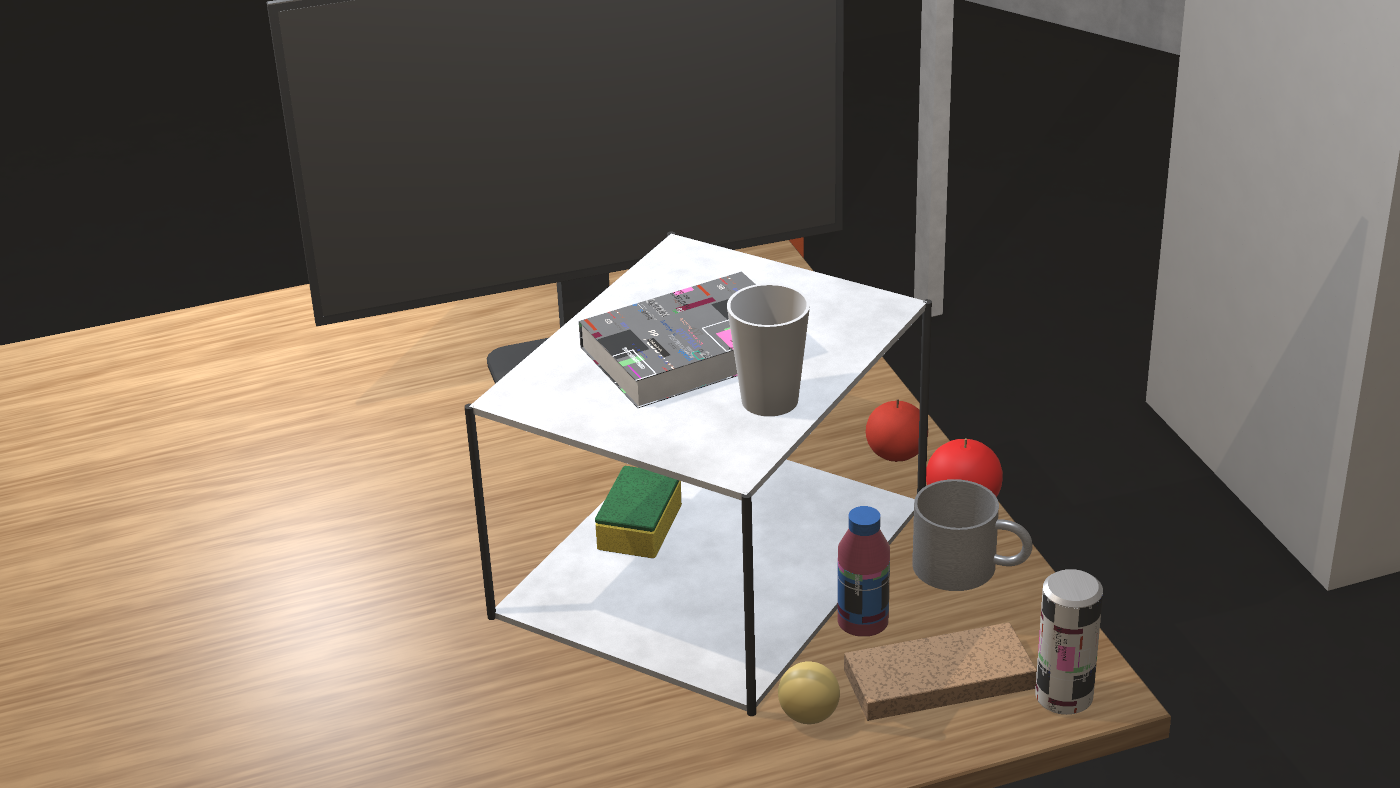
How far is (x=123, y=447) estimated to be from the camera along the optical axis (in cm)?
241.5

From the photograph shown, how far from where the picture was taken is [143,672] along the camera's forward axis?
209.8 centimetres

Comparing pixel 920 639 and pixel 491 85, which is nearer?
pixel 920 639

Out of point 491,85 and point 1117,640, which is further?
point 1117,640

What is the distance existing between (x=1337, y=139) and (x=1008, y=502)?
33.61 inches

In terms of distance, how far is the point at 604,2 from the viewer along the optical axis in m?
2.26

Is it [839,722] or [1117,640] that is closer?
[839,722]

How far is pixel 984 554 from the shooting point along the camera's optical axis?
2147 mm

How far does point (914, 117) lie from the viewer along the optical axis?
486.2cm

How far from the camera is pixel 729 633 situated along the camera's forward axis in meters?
2.11

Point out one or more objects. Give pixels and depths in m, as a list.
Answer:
- sponge (637,513): 2.204 m
- ball (809,692): 1.974 m

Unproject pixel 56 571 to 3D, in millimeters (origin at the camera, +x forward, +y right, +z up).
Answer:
(2233, -656, -181)

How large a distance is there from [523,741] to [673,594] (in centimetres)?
24.0

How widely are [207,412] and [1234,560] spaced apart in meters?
1.78

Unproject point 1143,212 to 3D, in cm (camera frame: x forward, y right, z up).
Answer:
(447.4, 90.6, 37.1)

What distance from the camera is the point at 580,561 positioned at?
2208 millimetres

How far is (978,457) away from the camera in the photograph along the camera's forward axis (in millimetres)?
2229

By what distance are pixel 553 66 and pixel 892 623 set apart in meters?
0.68
